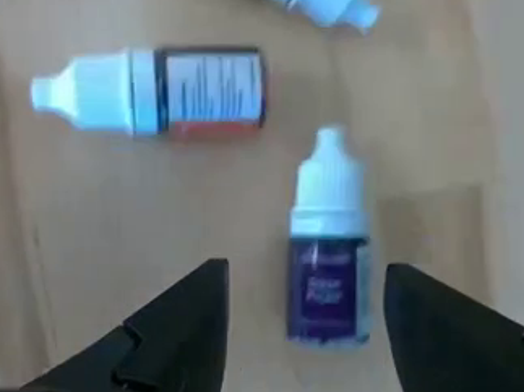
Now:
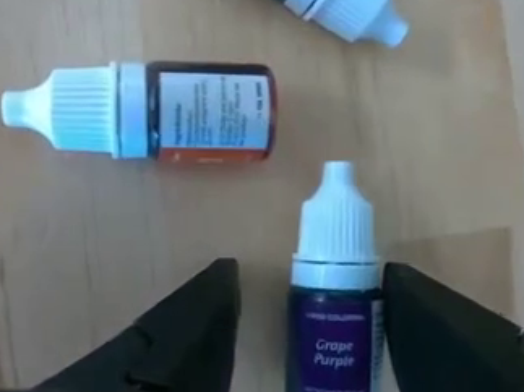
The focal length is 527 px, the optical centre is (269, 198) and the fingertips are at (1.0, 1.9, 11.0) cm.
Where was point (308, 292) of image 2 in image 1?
[303, 240]
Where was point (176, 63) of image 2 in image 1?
[178, 48]
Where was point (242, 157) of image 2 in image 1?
[240, 128]
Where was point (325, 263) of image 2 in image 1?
[319, 214]
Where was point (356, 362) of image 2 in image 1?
[343, 297]
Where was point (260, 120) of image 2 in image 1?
[254, 94]
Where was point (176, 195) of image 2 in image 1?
[185, 164]
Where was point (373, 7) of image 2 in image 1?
out of view
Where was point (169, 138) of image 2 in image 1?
[176, 113]
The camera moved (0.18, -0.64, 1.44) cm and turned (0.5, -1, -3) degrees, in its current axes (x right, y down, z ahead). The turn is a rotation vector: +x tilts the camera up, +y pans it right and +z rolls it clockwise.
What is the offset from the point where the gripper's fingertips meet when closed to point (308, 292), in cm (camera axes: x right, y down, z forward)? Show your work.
Match in image 1: (303, 240)
Lens distortion: small
Corrected for the turn = (303, 240) rotated by (-0.5, 1, 3) degrees = (310, 247)
Parallax in y = 247 - 292 = -45 px
Pixels from centre = 247 - 198 = 49 px
Depth = (focal length * move down - pixels from centre * move ahead) / parallax = (527 * (-0.64) - 49 * 1.44) / (-45) = (-337.28 - 70.56) / (-45) = -407.84 / (-45) = 9.1 cm
Right of the camera = (x - centre x) * depth / focal length = (308 - 269) * 9.1 / 527 = 0.7 cm
Down from the camera = (y - centre y) * depth / focal length = (292 - 198) * 9.1 / 527 = 1.6 cm
Offset = (right, down, depth) - fingertips = (0.7, 1.6, 9.1) - (1.0, 1.9, 11.0) = (-0.3, -0.3, -1.9) cm
Between the fingers? yes
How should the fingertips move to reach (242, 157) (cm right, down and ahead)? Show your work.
Match in image 1: (240, 128)
Lens distortion: small
Corrected for the turn = (240, 128) rotated by (-0.5, 1, 3) degrees = (253, 132)
Parallax in y = 132 - 157 = -25 px
Pixels from centre = 132 - 198 = -66 px
Depth = (focal length * move down - pixels from centre * move ahead) / parallax = (527 * (-0.64) - (-66) * 1.44) / (-25) = (-337.28 - (-95.04)) / (-25) = -242.24 / (-25) = 9.7 cm
Right of the camera = (x - centre x) * depth / focal length = (242 - 269) * 9.7 / 527 = -0.5 cm
Down from the camera = (y - centre y) * depth / focal length = (157 - 198) * 9.7 / 527 = -0.8 cm
Offset = (right, down, depth) - fingertips = (-0.5, -0.8, 9.7) - (1.0, 1.9, 11.0) = (-1.5, -2.7, -1.3) cm
Between the fingers? no
